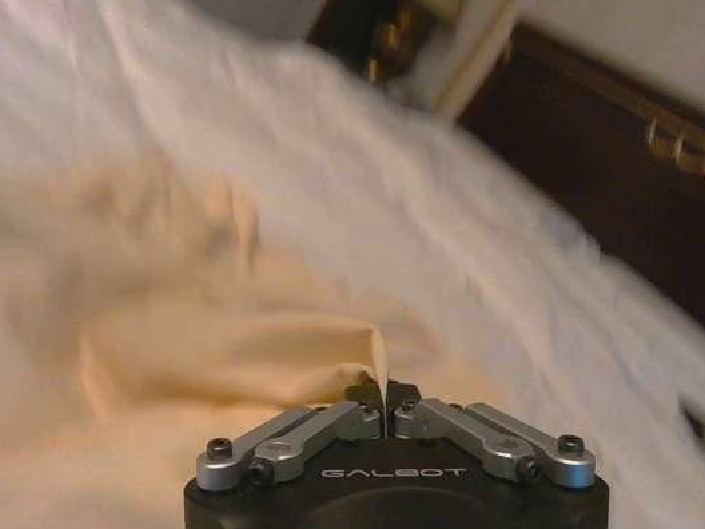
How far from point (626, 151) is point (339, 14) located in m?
2.29

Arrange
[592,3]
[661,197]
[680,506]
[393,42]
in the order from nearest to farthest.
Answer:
[680,506]
[661,197]
[592,3]
[393,42]

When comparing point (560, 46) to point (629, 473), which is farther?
point (560, 46)

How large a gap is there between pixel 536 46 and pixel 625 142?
0.60 metres

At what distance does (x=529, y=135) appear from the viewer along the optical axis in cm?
207.0

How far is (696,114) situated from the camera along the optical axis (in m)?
1.59

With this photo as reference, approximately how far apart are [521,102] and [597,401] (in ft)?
5.72

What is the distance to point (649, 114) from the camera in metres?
1.71

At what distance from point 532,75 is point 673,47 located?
0.50 m

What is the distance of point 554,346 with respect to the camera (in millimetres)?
668

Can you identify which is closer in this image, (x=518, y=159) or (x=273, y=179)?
(x=273, y=179)

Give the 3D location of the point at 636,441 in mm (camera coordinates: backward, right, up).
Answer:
(-610, 332, -207)

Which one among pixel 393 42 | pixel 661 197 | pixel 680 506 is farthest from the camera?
pixel 393 42

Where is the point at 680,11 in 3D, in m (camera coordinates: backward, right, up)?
(-1.759, 1.092, 0.844)

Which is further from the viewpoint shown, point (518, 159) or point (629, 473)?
point (518, 159)

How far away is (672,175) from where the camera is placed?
1.62 metres

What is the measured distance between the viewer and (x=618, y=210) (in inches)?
68.02

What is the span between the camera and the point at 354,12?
328.8cm

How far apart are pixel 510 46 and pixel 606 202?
85.2cm

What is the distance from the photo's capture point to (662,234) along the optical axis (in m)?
1.57

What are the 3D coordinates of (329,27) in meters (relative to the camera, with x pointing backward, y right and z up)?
(-3.428, -0.152, 1.538)

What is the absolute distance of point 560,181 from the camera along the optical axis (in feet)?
6.26

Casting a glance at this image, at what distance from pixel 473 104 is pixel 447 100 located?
0.637 feet
